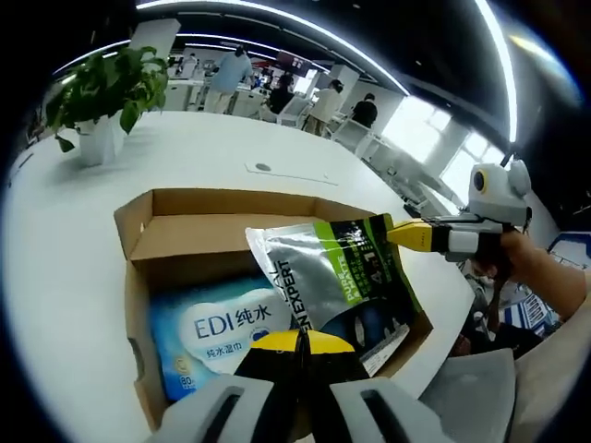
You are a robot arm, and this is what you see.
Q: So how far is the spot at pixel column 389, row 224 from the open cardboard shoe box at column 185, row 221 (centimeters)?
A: 24 centimeters.
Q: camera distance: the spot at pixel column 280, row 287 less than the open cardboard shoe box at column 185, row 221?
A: Yes.
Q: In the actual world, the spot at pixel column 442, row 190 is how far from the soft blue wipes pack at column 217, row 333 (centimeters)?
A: 473 centimeters.
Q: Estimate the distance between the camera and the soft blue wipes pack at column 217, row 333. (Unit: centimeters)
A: 15 centimeters.
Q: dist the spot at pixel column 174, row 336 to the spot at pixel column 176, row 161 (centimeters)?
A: 39 centimeters.
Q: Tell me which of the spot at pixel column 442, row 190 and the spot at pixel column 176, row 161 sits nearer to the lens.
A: The spot at pixel column 176, row 161.
